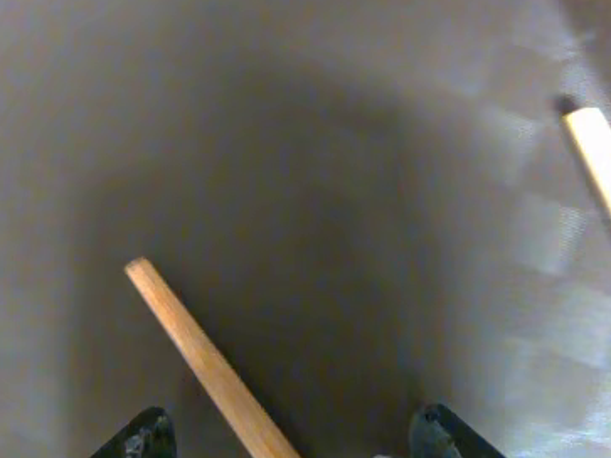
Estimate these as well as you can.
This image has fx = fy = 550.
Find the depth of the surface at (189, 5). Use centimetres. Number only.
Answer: 10.4
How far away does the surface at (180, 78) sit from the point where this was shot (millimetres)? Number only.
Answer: 103
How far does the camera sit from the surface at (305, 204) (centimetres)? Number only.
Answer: 10.1
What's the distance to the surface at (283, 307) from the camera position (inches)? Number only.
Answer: 3.9
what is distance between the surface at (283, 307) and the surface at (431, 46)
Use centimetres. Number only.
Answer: 5.5
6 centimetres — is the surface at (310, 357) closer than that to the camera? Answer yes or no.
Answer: No
